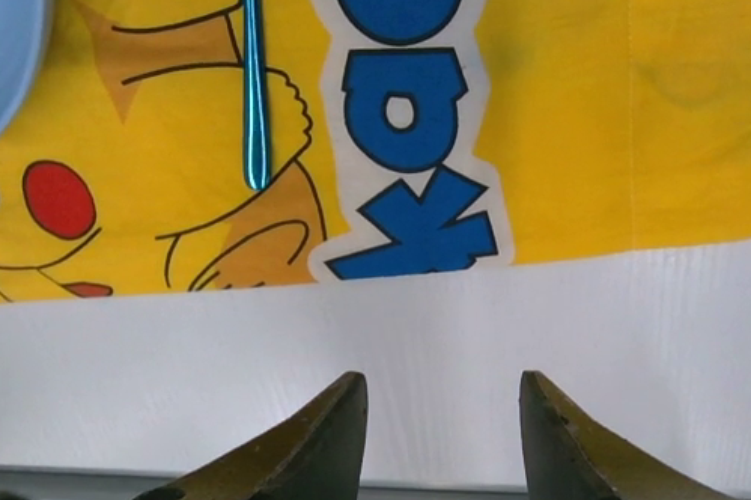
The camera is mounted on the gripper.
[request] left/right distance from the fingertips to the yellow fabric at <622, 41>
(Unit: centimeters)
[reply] Right: 5.9 cm.
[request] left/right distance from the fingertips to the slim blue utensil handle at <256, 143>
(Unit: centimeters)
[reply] Left: 7.4 cm.
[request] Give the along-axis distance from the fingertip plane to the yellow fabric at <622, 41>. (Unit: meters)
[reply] 0.110 m.
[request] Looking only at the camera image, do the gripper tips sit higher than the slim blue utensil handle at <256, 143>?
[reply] No.
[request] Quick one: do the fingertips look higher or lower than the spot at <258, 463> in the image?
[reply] Higher.
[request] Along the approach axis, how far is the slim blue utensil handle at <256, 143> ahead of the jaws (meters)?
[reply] 0.113 m.
